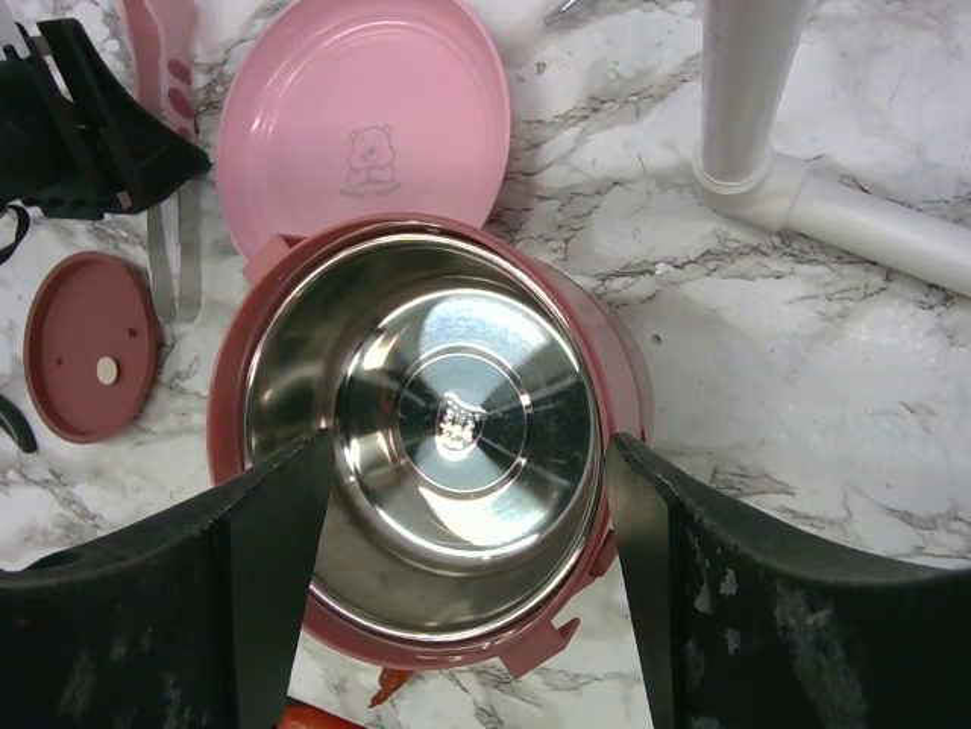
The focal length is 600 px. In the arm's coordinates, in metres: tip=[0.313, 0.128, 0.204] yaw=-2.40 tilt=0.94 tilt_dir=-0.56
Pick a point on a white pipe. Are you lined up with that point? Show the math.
White pipe: at (750, 34)
Going straight down, the gripper lands at: (550, 424)
Gap right in the image ≈ 0.069 m
Gap up in the image ≈ 0.100 m
Image right, in the arm's axes = (cos(yaw), sin(yaw)) = (cos(-2.40), sin(-2.40)) = (-0.737, -0.675)
Image up, in the arm's axes = (-sin(yaw), cos(yaw)) = (0.675, -0.737)
Move = gap right × image right + gap up × image up = 0.069 × (-0.737, -0.675) + 0.100 × (0.675, -0.737) = (0.017, -0.120) m
Target = tip + move = (0.313, 0.128) + (0.017, -0.120) = (0.330, 0.008) m
Distance to move = √(0.017² + (-0.120)²) = 0.121 m
Lined up (within 0.02 m)? 0.121 ≥ 0.02, so no
